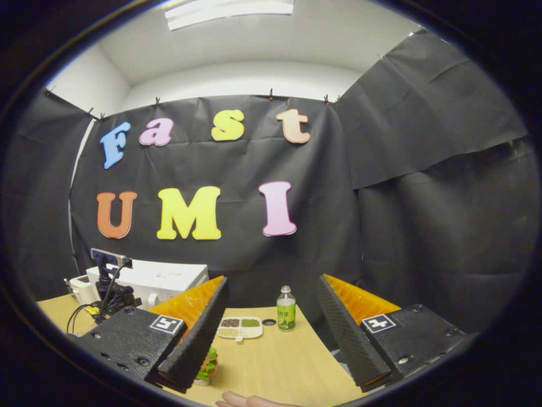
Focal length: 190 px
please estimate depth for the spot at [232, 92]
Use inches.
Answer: About 41.7 in.
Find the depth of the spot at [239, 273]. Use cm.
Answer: About 81.6 cm.
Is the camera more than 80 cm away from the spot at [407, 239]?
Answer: No.
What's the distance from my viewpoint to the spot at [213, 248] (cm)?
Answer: About 83.4 cm.
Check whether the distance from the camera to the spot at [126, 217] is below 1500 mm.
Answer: Yes.
